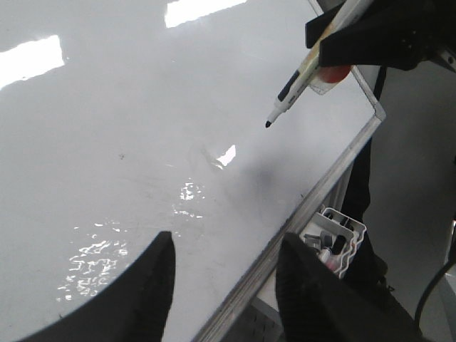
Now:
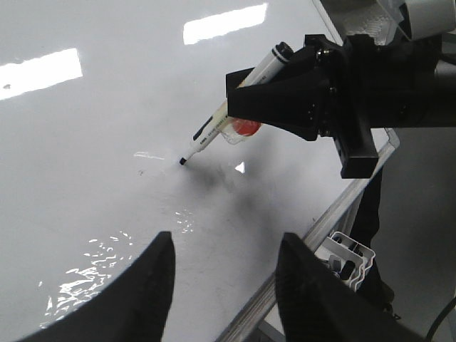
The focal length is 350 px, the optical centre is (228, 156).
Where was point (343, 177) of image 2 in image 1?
moved
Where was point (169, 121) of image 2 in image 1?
[149, 103]
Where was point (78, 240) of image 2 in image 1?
[60, 228]
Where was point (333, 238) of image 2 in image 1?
[325, 214]
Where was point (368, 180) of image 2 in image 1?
[355, 155]
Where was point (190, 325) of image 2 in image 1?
[182, 306]
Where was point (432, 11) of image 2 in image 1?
moved
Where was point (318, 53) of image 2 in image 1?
moved
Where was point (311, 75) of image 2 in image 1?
moved
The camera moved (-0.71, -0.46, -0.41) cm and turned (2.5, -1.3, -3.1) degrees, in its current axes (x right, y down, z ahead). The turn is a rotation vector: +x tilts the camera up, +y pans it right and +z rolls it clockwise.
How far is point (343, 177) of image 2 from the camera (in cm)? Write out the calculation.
Match in image 1: it moved, so can't triangulate
Estimated depth ≈ 22.9 cm
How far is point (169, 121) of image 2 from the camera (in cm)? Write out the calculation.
Match in image 1: (149, 103)
Lens distortion: small
Without the rotation = (149, 103) rotated by (-2.5, 1.3, 3.1) degrees = (160, 115)
Disparity in x = 160 − 169 = -9 px, too small to triangulate
Estimated depth ≈ 32.0 cm
